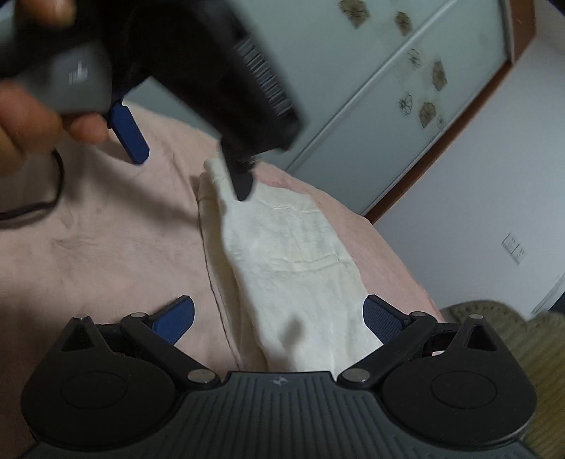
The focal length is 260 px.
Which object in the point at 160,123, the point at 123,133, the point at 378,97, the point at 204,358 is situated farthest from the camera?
the point at 378,97

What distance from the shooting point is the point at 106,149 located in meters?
0.196

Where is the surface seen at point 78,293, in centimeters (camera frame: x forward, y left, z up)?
(10.8, 10.7, -2.9)

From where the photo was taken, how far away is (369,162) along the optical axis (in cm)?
126.1

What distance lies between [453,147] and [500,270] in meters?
0.834

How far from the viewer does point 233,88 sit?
0.108 m

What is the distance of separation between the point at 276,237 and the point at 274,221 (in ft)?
0.073

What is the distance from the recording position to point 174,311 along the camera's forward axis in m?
0.113

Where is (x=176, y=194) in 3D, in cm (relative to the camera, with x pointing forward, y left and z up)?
(23.1, 9.8, 4.2)

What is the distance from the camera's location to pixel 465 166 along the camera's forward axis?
1322 millimetres

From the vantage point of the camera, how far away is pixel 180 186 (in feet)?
0.801

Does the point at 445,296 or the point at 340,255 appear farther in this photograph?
the point at 445,296

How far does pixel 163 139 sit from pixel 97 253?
0.180 m

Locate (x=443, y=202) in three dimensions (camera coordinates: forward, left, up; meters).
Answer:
(1.402, -1.008, 0.226)

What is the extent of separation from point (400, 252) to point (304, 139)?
1007 millimetres

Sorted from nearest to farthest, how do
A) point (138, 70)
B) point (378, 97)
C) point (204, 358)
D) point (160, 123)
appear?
point (138, 70) < point (204, 358) < point (160, 123) < point (378, 97)

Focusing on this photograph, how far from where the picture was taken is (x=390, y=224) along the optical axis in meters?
1.609

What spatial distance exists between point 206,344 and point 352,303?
174 mm

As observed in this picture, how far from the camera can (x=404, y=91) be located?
3.163 ft

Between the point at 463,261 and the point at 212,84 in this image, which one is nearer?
the point at 212,84

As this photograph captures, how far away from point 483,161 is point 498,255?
0.593 meters

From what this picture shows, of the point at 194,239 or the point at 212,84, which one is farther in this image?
the point at 194,239

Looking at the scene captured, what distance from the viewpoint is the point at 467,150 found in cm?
132.0
